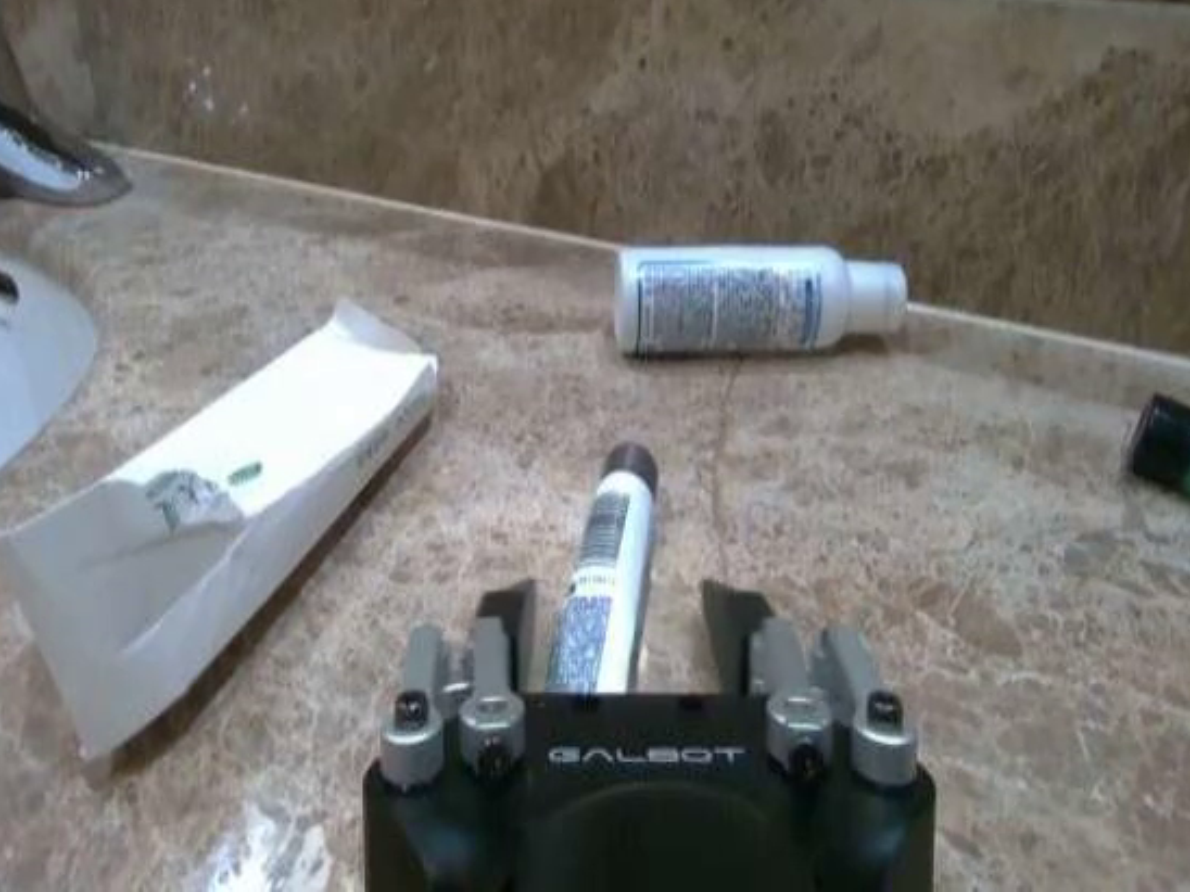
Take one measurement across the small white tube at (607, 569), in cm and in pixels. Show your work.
True span ≈ 2.3 cm
Opposite edges: (575, 564), (648, 576)
Span in pixels = √((648 − 575)² + (576 − 564)²) = 74 px
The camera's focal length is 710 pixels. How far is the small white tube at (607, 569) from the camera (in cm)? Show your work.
Depth = focal length × true span ÷ span in pixels = 710 × 2.3 ÷ 74 = 22.1 cm
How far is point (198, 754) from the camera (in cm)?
19.2
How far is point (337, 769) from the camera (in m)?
0.19
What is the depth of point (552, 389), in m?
0.32
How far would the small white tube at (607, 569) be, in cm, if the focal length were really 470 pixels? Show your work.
Depth = focal length × true span ÷ span in pixels = 470 × 2.3 ÷ 74 = 14.6 cm
